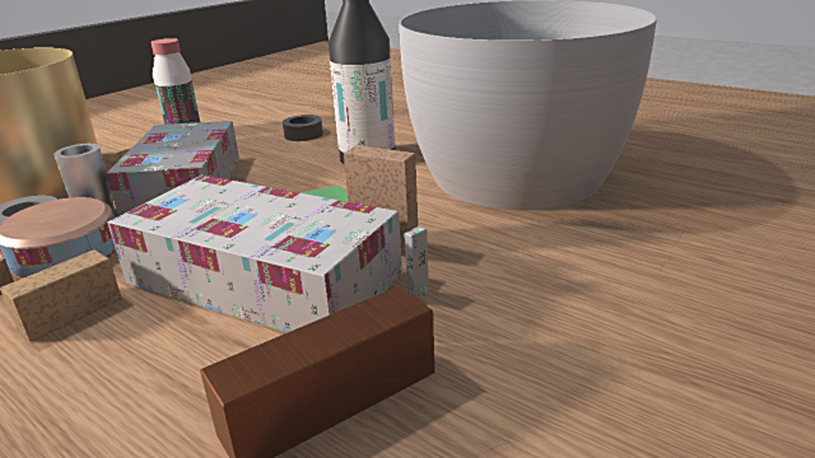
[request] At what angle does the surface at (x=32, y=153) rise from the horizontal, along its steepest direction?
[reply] 89°
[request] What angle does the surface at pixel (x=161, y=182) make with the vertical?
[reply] 0°
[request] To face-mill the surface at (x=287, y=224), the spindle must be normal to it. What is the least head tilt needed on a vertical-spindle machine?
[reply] 0°
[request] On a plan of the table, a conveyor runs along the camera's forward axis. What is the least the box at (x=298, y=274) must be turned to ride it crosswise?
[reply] 27°
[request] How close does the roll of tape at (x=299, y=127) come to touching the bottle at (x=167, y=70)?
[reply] 0.11m
